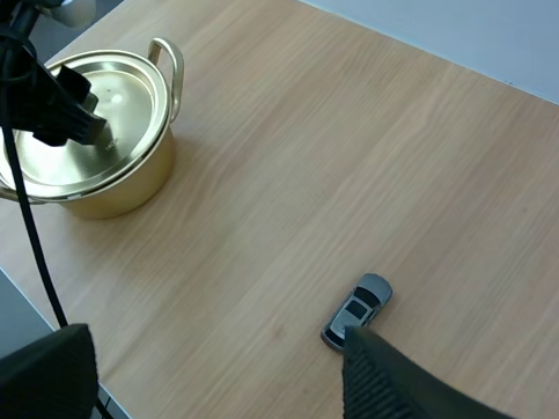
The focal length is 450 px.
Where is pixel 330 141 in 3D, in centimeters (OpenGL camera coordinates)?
(4.9, 6.5, -43.9)

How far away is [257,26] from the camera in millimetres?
538

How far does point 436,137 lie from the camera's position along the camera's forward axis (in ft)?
1.39

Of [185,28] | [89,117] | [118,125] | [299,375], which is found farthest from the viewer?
[185,28]

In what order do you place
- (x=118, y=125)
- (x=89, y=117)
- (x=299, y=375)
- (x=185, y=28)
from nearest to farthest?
(x=89, y=117) → (x=299, y=375) → (x=118, y=125) → (x=185, y=28)

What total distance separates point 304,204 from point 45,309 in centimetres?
25.2

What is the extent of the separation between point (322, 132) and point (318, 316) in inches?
7.27

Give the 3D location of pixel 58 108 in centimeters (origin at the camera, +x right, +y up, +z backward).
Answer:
(-14.5, 6.6, -29.1)

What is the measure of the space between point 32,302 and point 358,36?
0.43 meters

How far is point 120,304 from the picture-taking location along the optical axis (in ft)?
1.27

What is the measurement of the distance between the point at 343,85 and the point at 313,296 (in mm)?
232

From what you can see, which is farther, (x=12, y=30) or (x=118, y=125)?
(x=118, y=125)

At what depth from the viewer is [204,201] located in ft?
1.40

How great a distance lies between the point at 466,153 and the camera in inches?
16.17

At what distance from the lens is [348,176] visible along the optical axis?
41.7 centimetres

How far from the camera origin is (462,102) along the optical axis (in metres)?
0.44

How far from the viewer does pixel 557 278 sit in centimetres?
34.4

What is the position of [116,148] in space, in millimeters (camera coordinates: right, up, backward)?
(-139, 52, -379)

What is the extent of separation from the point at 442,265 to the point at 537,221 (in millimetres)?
87

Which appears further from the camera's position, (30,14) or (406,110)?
(406,110)

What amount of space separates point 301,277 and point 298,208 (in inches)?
2.58

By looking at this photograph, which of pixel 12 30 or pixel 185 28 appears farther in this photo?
pixel 185 28

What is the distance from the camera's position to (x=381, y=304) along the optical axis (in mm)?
338
